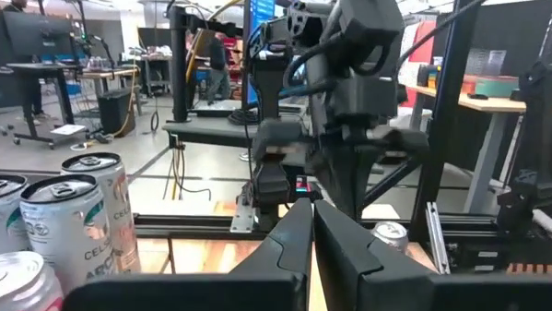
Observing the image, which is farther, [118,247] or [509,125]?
[509,125]

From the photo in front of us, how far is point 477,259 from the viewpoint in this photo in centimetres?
70.2

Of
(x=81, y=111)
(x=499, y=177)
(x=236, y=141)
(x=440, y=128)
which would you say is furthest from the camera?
(x=81, y=111)

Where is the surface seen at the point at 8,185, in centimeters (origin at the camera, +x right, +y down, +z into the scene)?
(-22.8, 2.5, 25.9)

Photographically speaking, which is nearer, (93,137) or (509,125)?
(509,125)

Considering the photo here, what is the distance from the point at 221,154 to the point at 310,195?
2.005m

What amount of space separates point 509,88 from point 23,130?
5.147 metres

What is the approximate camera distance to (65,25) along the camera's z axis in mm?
3497

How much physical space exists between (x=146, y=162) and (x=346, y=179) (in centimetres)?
334.7

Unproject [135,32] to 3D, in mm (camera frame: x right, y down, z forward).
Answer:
(-2346, -2042, 5038)

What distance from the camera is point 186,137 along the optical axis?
3.592ft

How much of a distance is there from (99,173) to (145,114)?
5015mm

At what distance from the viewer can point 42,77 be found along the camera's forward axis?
3468mm

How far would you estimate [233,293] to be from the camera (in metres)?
0.034

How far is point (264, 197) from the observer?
640 mm

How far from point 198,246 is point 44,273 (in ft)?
1.526

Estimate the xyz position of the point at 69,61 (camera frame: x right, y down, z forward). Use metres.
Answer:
(-2.571, -1.171, 3.781)

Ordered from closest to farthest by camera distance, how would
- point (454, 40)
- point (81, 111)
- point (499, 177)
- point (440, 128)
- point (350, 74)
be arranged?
point (350, 74) < point (454, 40) < point (440, 128) < point (499, 177) < point (81, 111)

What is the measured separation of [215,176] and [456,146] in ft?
8.687

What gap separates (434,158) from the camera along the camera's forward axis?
2.020 feet

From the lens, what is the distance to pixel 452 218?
2.511 feet

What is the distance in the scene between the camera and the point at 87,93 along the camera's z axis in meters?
4.444

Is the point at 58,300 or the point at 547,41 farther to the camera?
the point at 547,41
